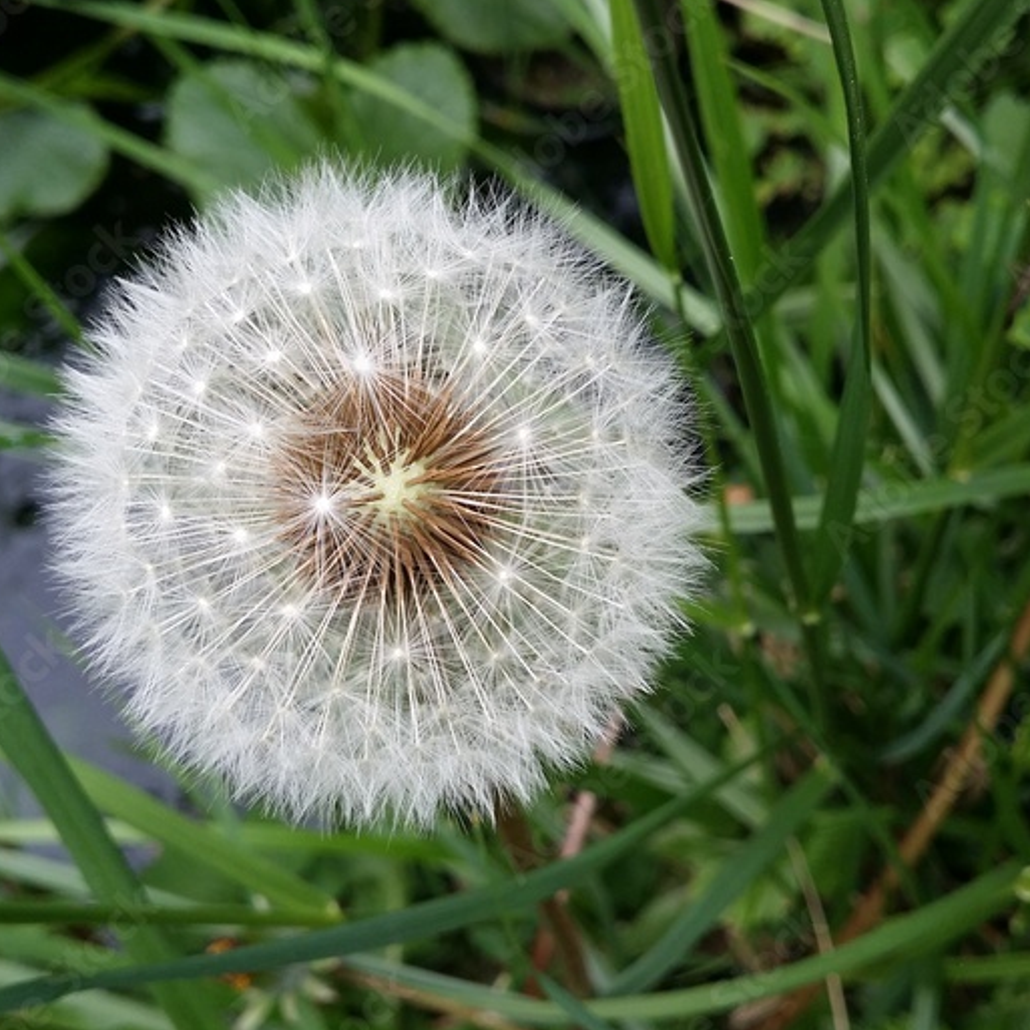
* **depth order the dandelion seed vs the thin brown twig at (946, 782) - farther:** the thin brown twig
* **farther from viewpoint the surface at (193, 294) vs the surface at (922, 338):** the surface at (922, 338)
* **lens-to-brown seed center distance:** 10.6 cm
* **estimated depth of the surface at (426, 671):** 10.3 cm
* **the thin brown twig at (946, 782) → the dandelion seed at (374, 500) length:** 7.0 cm
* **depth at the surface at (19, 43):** 20.3 cm
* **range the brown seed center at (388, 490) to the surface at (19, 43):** 12.5 cm
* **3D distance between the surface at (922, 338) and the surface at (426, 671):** 7.6 cm
